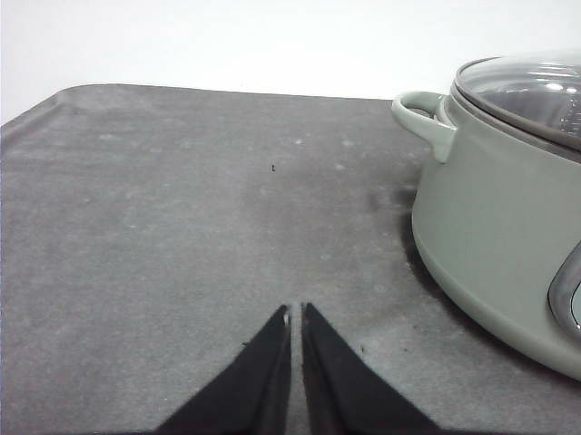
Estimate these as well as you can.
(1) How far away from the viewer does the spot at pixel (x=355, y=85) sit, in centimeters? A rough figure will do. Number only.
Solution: 72
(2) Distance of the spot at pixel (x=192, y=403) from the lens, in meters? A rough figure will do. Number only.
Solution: 0.08
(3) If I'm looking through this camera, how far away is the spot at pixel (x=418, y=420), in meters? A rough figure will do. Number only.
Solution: 0.07
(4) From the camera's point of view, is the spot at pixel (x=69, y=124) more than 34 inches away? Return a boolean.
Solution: False
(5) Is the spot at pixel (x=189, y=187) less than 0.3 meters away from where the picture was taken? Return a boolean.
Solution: False
